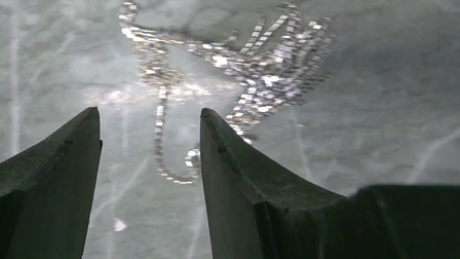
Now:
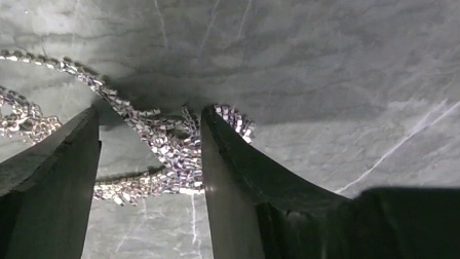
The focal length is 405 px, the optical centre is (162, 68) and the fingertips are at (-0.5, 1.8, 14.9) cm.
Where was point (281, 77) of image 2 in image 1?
out of view
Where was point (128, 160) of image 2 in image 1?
[225, 97]
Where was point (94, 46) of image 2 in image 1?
out of view
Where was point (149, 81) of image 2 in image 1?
[241, 20]
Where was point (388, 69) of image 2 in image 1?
out of view
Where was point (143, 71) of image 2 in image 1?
[235, 12]
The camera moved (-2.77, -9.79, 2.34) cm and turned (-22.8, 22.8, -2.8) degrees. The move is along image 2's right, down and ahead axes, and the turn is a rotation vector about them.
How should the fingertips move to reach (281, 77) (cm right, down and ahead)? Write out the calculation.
Match in image 1: out of view, so can't triangulate
Estimated depth ≈ 13.8 cm
Right of the camera = (x - centre x) · depth / focal length = (281 - 162) · 13.8 / 405 = 4.1 cm
Down from the camera = (y - centre y) · depth / focal length = (77 - 68) · 13.8 / 405 = 0.3 cm
Offset = (right, down, depth) - fingertips = (4.1, 0.3, 13.8) - (-0.5, 1.8, 14.9) = (4.6, -1.5, -1.1) cm
Between the fingers? no
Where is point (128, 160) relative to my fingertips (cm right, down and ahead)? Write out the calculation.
Match in image 1: (225, 97)
Lens distortion: small
Corrected for the turn = (225, 97) rotated by (22.8, -22.8, 2.8) degrees = (61, -73)
Parallax in y = -73 - 160 = -233 px
Pixels from centre = -73 - 68 = -141 px
Depth = (focal length · move down - pixels from centre · move ahead) / parallax = (405 · (-9.79) - (-141) · 2.34) / (-233) = (-3964.95 - (-329.94)) / (-233) = -3635.01 / (-233) = 15.6 cm
Right of the camera = (x - centre x) · depth / focal length = (128 - 162) · 15.6 / 405 = -1.3 cm
Down from the camera = (y - centre y) · depth / focal length = (160 - 68) · 15.6 / 405 = 3.5 cm
Offset = (right, down, depth) - fingertips = (-1.3, 3.5, 15.6) - (-0.5, 1.8, 14.9) = (-0.8, 1.7, 0.7) cm
Between the fingers? maybe
